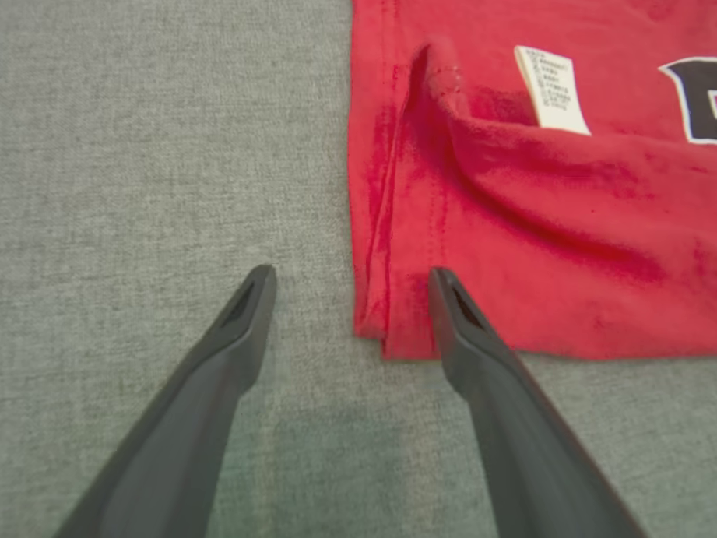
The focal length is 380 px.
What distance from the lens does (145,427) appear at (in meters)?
0.061

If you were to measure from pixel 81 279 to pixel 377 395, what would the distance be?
0.088 meters

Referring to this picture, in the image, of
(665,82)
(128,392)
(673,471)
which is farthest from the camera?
(665,82)

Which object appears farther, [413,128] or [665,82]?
[665,82]

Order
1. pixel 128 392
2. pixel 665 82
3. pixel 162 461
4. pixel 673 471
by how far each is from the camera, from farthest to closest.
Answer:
pixel 665 82 → pixel 673 471 → pixel 128 392 → pixel 162 461

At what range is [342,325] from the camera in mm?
109

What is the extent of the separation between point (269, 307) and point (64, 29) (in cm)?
13.3

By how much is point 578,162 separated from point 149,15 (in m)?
0.163

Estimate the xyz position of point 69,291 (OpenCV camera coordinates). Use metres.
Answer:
(-0.078, 0.006, 0.098)

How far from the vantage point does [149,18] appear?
0.442ft

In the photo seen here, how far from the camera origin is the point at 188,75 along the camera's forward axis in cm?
12.8

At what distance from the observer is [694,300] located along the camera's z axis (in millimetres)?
126

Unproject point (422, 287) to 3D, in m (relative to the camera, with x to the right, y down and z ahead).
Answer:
(0.019, 0.005, 0.114)

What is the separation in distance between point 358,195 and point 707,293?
11.9cm

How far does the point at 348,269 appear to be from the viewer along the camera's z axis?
114 mm

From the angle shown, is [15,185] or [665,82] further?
[665,82]

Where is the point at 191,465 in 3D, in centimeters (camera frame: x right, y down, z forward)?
(-2.7, 3.2, 6.1)

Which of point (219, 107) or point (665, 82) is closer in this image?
point (219, 107)

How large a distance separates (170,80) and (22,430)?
113 millimetres

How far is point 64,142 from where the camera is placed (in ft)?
0.367

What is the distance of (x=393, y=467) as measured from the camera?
0.334ft

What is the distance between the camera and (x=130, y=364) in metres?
0.096
